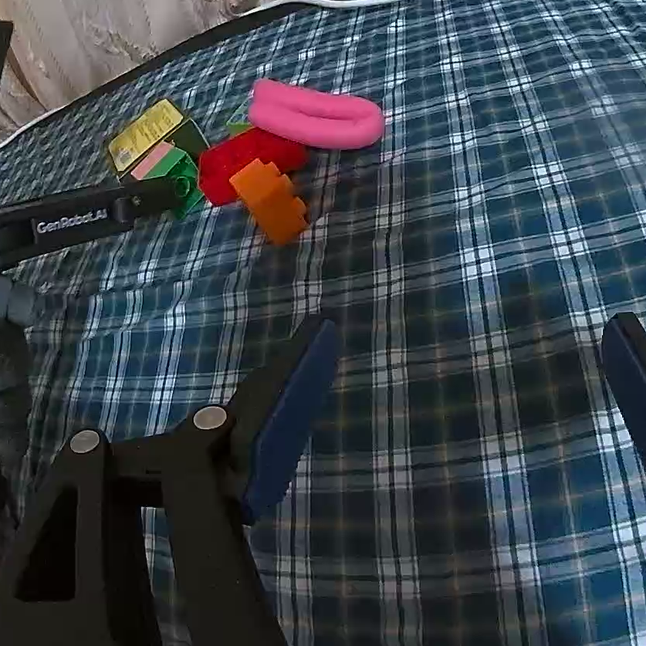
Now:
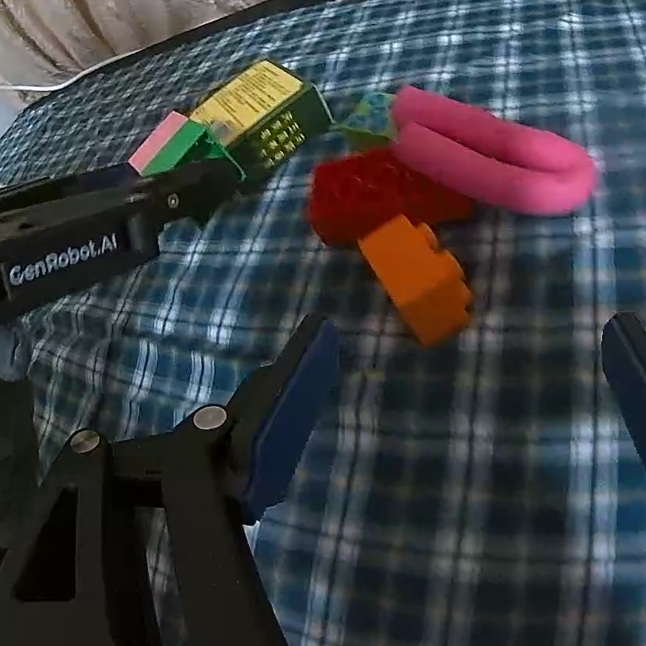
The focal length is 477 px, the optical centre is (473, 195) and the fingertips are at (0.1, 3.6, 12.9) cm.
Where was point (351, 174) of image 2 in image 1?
[231, 150]
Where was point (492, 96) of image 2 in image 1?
[332, 87]
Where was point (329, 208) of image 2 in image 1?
[217, 174]
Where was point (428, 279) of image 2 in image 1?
[268, 189]
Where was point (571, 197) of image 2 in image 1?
[366, 133]
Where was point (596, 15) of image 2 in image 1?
[417, 18]
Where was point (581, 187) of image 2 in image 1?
[373, 126]
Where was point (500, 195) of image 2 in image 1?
[319, 139]
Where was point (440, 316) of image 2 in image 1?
[282, 219]
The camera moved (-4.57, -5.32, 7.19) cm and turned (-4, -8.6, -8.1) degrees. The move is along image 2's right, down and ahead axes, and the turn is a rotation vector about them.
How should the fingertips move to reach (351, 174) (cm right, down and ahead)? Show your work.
Same point in image 1: (231, 150)
Lens distortion: too large to triangulate
Estimated depth ~ 18.9 cm
Right of the camera ~ -5.0 cm
Down from the camera ~ -0.8 cm
Offset = (right, down, depth) - fingertips = (-5.0, -0.8, 18.9) - (0.1, 3.6, 12.9) = (-5.1, -4.4, 6.0) cm
Between the fingers? no
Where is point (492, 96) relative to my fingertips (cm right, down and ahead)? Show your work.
Same point in image 1: (332, 87)
Lens distortion: too large to triangulate
Estimated depth ~ 23.8 cm
Right of the camera = (x - centre x) * depth / focal length = (492 - 473) * 23.8 / 477 = 0.9 cm
Down from the camera = (y - centre y) * depth / focal length = (96 - 195) * 23.8 / 477 = -4.9 cm
Offset = (right, down, depth) - fingertips = (0.9, -4.9, 23.8) - (0.1, 3.6, 12.9) = (0.8, -8.5, 10.9) cm
Between the fingers? no
